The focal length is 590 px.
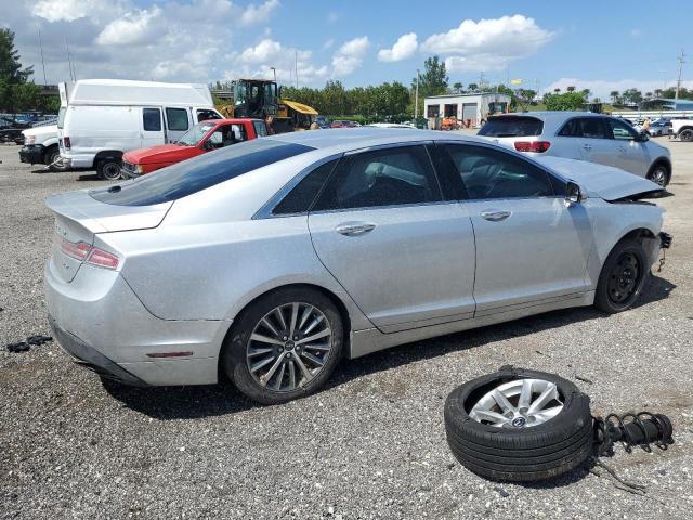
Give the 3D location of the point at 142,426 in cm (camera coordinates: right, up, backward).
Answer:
(-113, -92, -324)

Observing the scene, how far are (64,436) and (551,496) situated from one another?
247cm

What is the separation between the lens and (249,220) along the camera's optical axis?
3287mm

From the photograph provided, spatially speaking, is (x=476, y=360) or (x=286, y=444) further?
(x=476, y=360)

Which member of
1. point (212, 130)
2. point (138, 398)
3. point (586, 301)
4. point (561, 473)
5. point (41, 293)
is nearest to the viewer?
point (561, 473)

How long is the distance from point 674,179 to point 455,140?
1274 centimetres

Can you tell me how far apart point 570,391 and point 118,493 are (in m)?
2.23

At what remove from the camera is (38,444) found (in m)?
3.04

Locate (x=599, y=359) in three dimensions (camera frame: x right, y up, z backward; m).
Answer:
(1.74, -0.68, -4.03)

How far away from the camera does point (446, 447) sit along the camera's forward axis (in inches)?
118

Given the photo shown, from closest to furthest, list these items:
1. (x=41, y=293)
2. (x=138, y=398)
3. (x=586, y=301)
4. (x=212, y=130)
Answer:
(x=138, y=398), (x=586, y=301), (x=41, y=293), (x=212, y=130)

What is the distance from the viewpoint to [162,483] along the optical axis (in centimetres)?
275

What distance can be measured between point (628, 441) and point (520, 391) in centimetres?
56

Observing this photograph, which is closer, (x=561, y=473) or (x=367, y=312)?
(x=561, y=473)

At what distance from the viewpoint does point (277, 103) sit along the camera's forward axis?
25562mm

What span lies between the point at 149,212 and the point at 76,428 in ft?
4.08

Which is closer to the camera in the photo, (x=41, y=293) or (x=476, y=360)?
(x=476, y=360)

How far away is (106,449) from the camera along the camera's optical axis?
9.89ft

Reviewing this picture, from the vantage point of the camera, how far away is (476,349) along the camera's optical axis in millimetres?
4199

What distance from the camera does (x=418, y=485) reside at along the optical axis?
2.72 m

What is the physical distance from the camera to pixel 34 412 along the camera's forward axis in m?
3.35

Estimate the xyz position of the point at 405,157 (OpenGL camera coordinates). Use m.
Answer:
(0.39, 0.68, -3.87)

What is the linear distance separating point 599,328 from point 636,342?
314 millimetres
